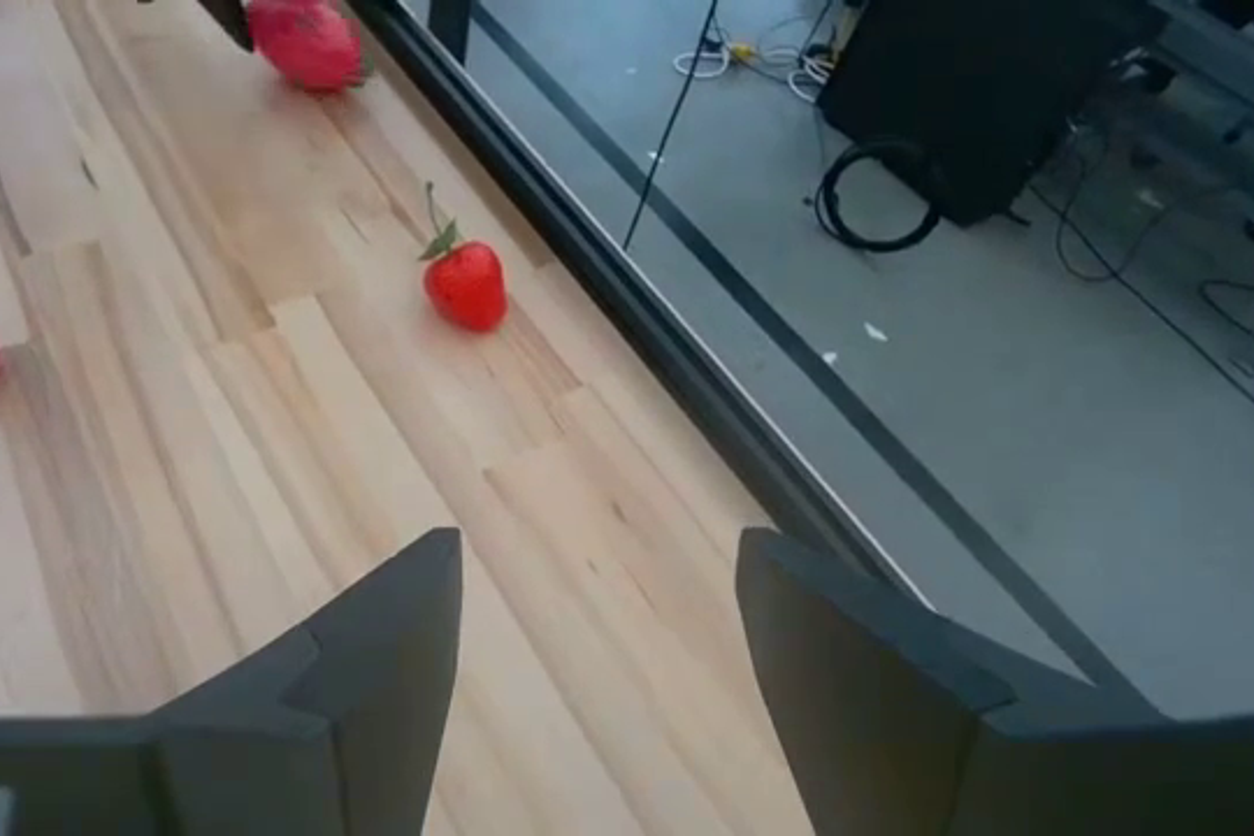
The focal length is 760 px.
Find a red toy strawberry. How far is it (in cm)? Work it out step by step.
Location: (465, 275)
Edges: (431, 262), (492, 252)
Apparent size = √((492 − 431)² + (262 − 252)²) = 62 px
True size ≈ 3.0 cm
Distance from the camera = focal length × true size ÷ apparent size = 760 × 3.0 ÷ 62 = 36.8 cm
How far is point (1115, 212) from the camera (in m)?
2.254
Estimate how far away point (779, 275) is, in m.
1.827
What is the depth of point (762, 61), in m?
2.399
